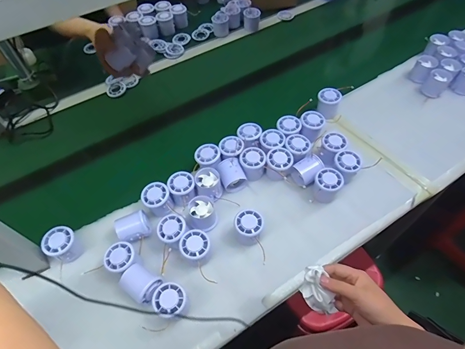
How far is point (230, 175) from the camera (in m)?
0.649
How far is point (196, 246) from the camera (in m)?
0.556
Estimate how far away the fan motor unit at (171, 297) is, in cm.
53.0
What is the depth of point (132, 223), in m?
0.591
